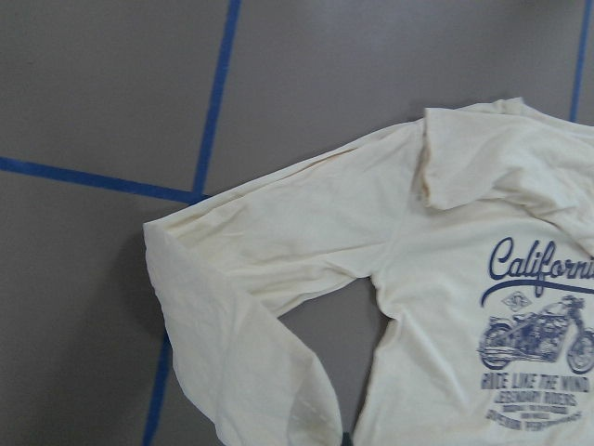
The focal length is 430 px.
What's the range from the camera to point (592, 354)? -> About 50.5cm.
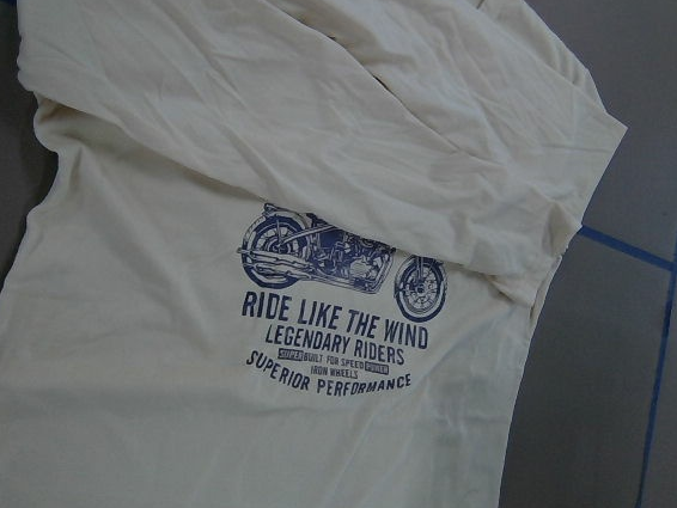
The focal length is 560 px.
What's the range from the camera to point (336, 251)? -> About 39.6cm.
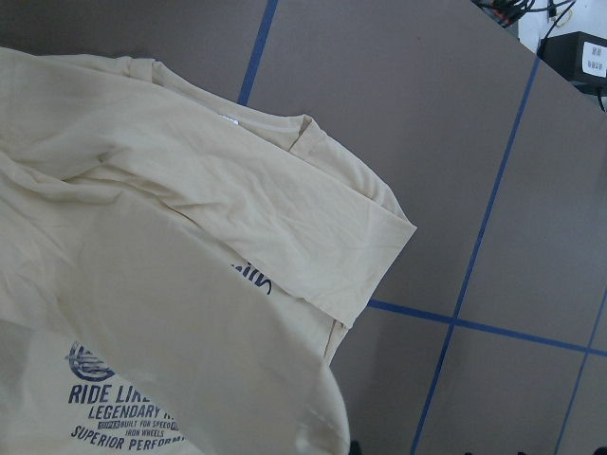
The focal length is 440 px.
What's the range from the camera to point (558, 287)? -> About 75.7cm.
